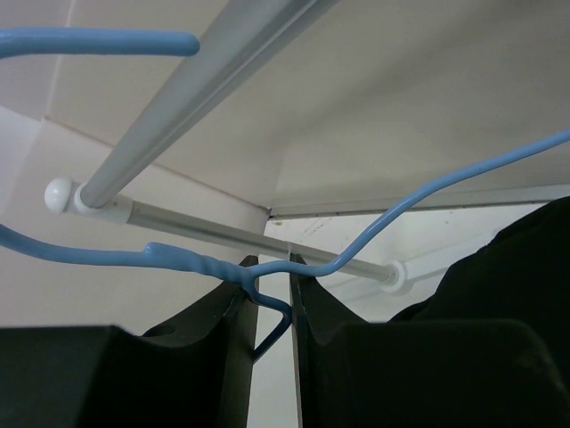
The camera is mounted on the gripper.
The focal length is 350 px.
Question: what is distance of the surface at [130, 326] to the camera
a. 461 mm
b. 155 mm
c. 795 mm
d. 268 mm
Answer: c. 795 mm

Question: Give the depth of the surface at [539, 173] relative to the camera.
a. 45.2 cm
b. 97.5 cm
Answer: a. 45.2 cm

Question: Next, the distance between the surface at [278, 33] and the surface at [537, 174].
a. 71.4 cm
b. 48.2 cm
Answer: b. 48.2 cm

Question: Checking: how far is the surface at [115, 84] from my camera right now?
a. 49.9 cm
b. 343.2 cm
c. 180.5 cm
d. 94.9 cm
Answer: a. 49.9 cm

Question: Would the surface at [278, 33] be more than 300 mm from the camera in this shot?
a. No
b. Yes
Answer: a. No

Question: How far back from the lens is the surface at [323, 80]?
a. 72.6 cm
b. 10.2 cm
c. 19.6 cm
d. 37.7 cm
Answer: d. 37.7 cm

